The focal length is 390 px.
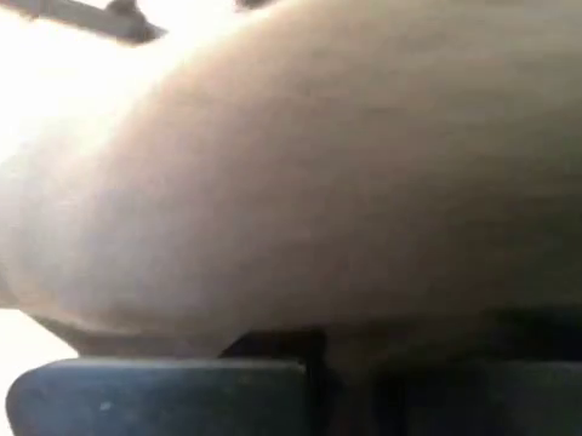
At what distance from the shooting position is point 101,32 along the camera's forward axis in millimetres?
458

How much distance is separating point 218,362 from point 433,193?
0.118 ft

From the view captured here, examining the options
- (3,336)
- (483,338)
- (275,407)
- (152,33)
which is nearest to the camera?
(275,407)

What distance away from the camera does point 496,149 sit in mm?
51

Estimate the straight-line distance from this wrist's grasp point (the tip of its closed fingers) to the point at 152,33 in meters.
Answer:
0.466

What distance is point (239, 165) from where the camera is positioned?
6.1 cm

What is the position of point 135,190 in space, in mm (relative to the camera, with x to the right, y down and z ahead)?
(-28, -5, 70)

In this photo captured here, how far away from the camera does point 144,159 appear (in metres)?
0.068

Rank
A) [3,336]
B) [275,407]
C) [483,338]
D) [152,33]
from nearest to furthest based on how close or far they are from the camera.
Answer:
[275,407], [483,338], [3,336], [152,33]

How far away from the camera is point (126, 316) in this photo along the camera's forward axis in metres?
0.075

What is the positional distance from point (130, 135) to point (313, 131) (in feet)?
0.112

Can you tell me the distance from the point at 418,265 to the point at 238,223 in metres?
0.028

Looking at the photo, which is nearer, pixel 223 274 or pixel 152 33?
pixel 223 274

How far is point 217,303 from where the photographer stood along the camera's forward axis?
66 mm

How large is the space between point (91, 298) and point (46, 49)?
436mm

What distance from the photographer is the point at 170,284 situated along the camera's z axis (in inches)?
2.69

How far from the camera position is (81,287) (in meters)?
0.080

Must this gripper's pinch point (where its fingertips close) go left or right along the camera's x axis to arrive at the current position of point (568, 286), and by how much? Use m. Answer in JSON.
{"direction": "right", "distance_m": 0.027}

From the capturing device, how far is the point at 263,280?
6.3 centimetres

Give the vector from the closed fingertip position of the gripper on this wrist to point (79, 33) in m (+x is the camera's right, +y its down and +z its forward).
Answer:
(-0.254, -0.232, 0.337)

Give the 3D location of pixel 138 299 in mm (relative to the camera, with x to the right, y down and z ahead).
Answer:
(-28, 15, 72)

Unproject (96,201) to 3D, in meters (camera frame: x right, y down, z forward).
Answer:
(-0.037, -0.003, 0.074)

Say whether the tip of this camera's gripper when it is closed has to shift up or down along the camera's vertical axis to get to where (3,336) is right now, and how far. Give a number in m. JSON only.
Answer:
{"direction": "down", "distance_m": 0.044}

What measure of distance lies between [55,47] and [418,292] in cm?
48.4

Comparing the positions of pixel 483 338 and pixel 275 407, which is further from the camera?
pixel 483 338
